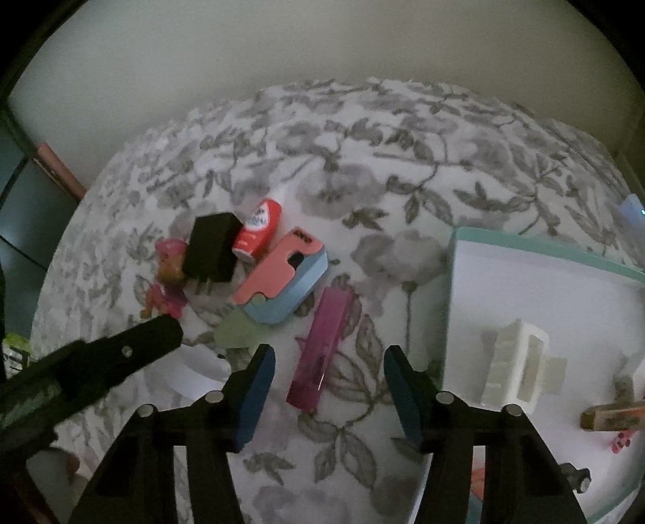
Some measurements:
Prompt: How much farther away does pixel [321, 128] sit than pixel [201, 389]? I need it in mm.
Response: roughly 126 millimetres

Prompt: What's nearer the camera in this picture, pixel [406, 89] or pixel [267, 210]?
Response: pixel [267, 210]

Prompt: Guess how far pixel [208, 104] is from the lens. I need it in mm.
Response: roughly 395 millimetres

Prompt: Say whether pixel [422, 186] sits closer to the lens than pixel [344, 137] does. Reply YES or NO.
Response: YES

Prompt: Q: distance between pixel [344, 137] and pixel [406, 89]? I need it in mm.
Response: roughly 164 millimetres

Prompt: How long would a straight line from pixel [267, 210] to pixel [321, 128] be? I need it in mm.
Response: roughly 142 millimetres

